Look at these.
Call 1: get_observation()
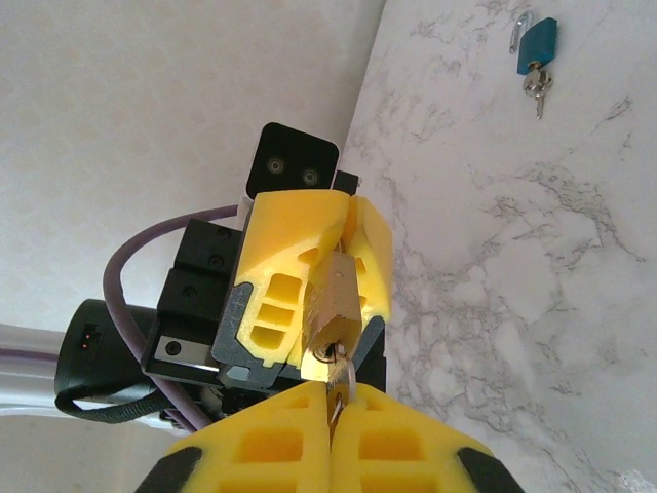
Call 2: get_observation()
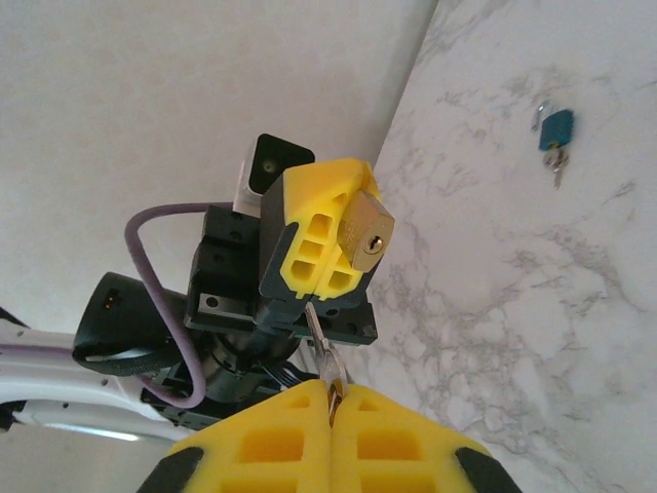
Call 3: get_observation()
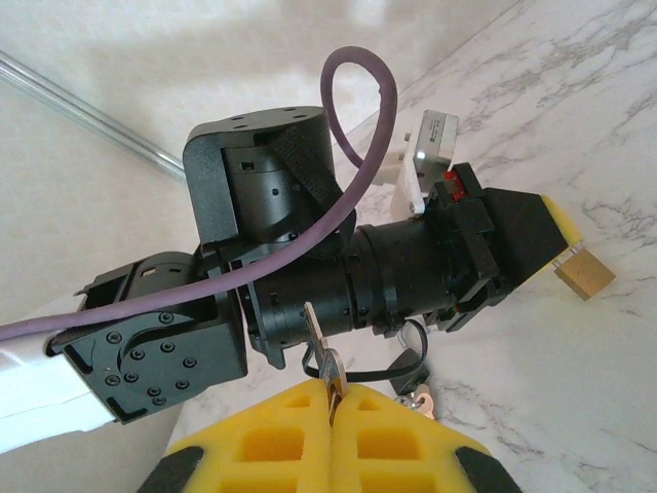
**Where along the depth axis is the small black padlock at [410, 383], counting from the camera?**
Approximately 31.8 cm

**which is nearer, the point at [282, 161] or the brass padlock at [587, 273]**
The point at [282, 161]

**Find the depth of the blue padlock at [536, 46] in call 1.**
Approximately 24.7 cm

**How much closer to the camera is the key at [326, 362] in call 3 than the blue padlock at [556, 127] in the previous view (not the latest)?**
20.5 cm

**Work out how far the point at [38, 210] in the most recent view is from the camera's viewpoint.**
Approximately 73.5 cm

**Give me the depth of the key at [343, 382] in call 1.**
Approximately 8.6 cm

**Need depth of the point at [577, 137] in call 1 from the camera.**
Approximately 21.7 cm

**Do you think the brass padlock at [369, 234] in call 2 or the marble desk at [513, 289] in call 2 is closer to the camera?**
The brass padlock

